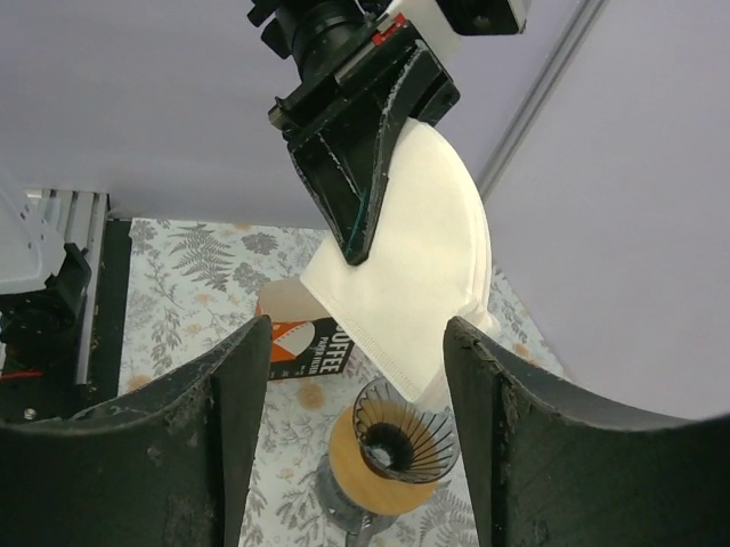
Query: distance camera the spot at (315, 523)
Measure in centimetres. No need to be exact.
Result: about 49 cm
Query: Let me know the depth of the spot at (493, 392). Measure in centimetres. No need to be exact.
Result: about 10 cm
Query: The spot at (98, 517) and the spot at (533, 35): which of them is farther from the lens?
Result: the spot at (533, 35)
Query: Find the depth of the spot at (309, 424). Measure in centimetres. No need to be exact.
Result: about 57 cm
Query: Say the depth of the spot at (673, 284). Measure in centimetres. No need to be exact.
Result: about 63 cm
